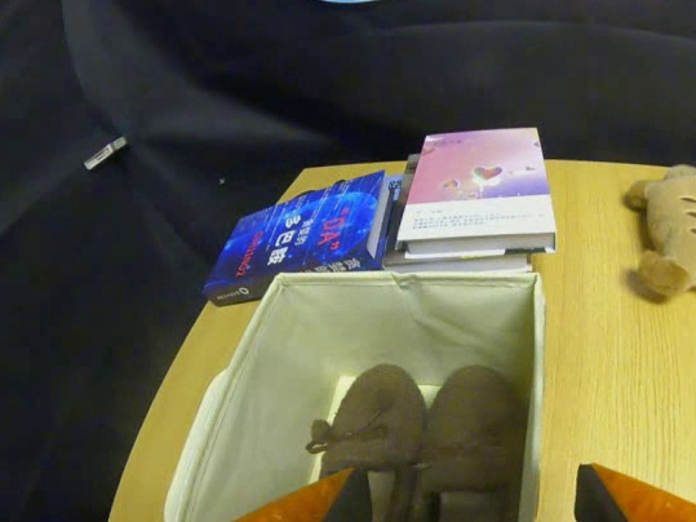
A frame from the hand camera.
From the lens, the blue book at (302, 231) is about 22.8 inches away.
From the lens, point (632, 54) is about 18.6 inches away.
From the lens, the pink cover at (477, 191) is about 17.3 inches away.
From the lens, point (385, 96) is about 27.5 inches away.
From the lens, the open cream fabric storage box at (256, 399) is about 11.0 inches away.
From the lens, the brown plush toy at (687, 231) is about 13.4 inches away.
